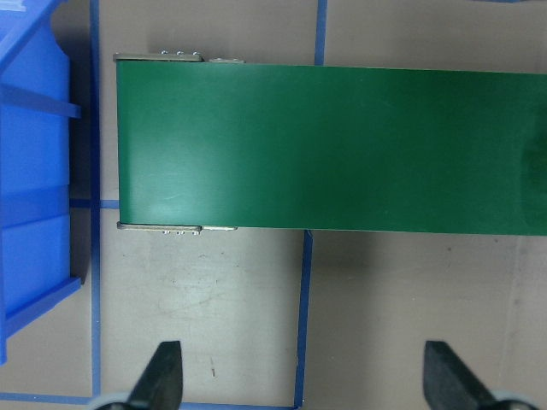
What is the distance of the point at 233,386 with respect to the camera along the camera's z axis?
0.470m

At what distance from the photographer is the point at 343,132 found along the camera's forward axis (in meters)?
0.369

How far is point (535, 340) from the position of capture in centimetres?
46.6

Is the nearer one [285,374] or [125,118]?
[125,118]

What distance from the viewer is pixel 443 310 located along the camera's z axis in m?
0.460

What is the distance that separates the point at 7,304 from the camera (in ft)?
1.095

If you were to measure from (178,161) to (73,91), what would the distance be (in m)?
0.162

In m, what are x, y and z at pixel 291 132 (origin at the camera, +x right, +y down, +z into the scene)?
(0.014, -0.069, 0.369)

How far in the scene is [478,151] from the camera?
0.373 m

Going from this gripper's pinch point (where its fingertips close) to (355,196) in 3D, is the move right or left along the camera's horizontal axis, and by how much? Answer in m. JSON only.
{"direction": "right", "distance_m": 0.064}

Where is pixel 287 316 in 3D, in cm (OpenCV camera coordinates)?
(1.4, 12.8, 46.0)

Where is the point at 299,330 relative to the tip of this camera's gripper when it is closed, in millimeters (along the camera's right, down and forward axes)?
(15, 88, 302)

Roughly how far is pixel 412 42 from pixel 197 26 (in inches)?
9.04

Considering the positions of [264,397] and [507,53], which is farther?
[264,397]

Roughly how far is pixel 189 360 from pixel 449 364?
39.7 centimetres

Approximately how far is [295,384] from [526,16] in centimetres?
48.5

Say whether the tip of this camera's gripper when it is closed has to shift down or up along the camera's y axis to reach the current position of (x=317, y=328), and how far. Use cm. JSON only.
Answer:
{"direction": "down", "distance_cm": 8.5}

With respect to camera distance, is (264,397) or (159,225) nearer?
(159,225)

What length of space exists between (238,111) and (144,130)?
0.291 feet

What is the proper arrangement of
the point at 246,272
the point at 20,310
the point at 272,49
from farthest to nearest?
1. the point at 246,272
2. the point at 272,49
3. the point at 20,310

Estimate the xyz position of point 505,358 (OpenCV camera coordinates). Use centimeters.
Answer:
(27.2, 18.0, 46.8)

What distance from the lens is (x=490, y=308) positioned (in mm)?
460

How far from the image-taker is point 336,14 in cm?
42.0

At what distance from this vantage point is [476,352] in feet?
1.532

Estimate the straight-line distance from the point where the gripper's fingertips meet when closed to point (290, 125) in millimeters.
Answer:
247

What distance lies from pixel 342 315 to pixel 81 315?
30.2 cm

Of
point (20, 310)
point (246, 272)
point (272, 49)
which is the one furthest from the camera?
point (246, 272)
